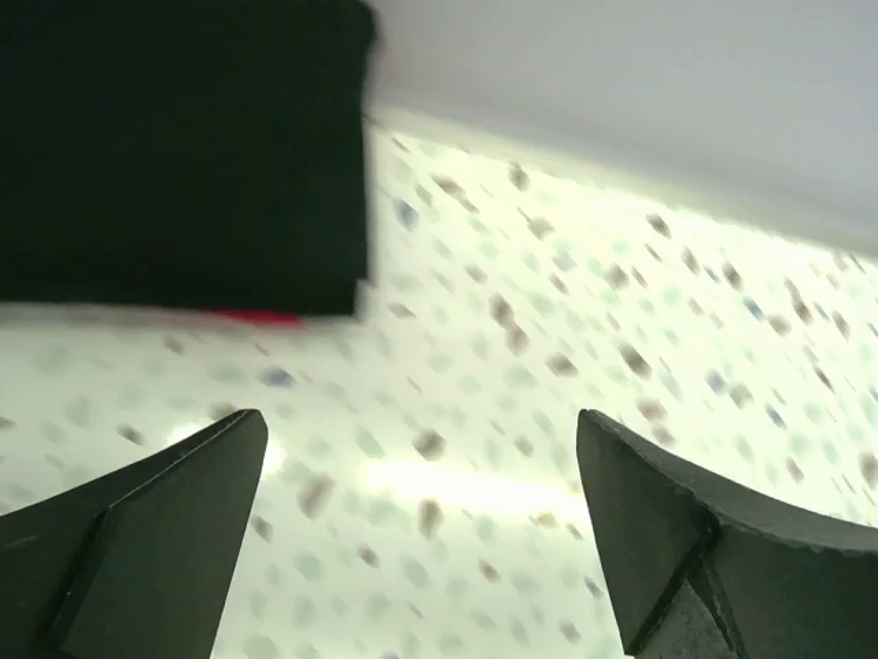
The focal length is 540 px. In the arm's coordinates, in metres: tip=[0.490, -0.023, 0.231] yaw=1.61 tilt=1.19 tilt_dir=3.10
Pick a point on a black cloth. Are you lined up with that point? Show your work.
Black cloth: at (181, 136)
Spot straight below the gripper: (368, 480)
Gap right in the image: about -0.129 m
Gap up in the image: about 0.200 m
Image right, in the arm's axes = (cos(yaw), sin(yaw)) = (cos(1.61), sin(1.61)) = (-0.039, 0.999)
Image up, in the arm's axes = (-sin(yaw), cos(yaw)) = (-0.999, -0.039)
Move = gap right * image right + gap up * image up = -0.129 * (-0.039, 0.999) + 0.200 * (-0.999, -0.039) = (-0.195, -0.137) m
Goal = tip + move = (0.490, -0.023) + (-0.195, -0.137) = (0.295, -0.160) m
Length of the move = sqrt((-0.195)^2 + (-0.137)^2) = 0.238 m
Lined up (within 0.02 m)? 0.238 >= 0.02, so no
